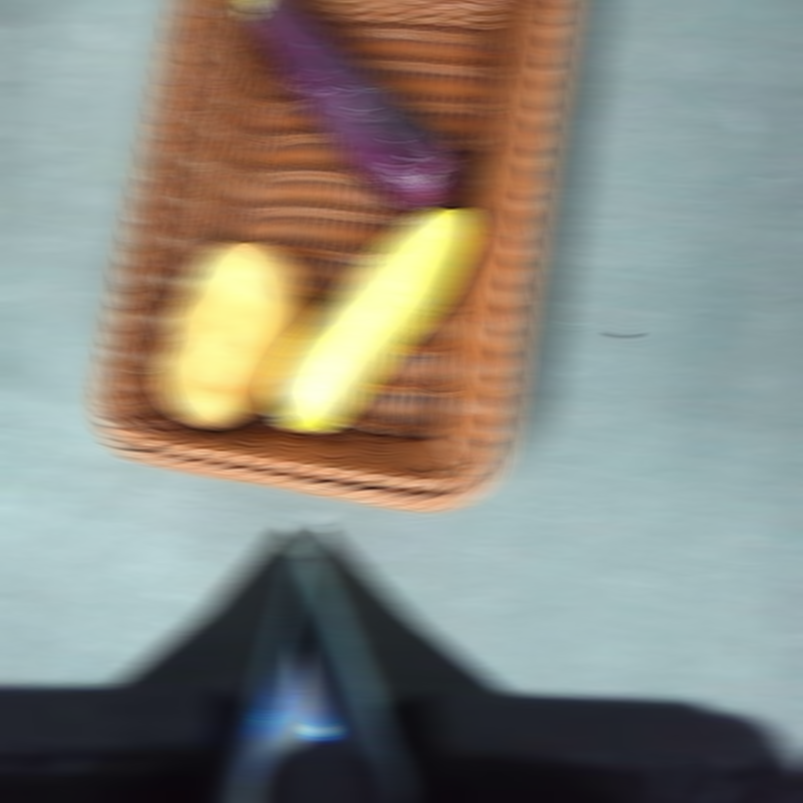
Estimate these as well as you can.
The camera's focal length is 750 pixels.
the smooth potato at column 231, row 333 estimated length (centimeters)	9.1
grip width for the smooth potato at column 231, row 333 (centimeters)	5.6
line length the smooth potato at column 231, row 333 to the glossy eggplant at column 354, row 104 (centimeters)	13.0
